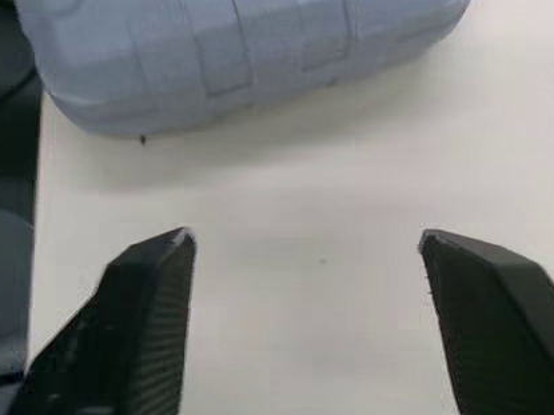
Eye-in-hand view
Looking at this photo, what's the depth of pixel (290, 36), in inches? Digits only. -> 4.9
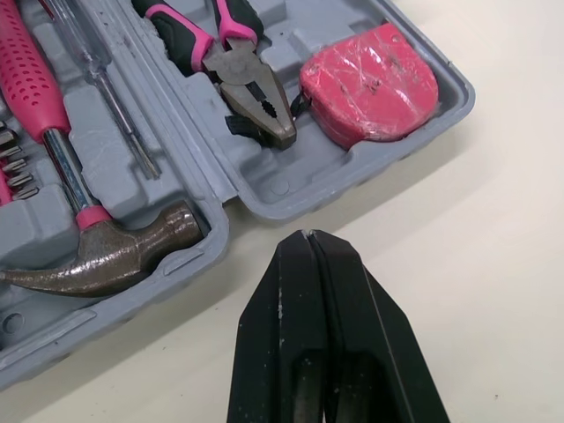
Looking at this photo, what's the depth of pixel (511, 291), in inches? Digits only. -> 5.5
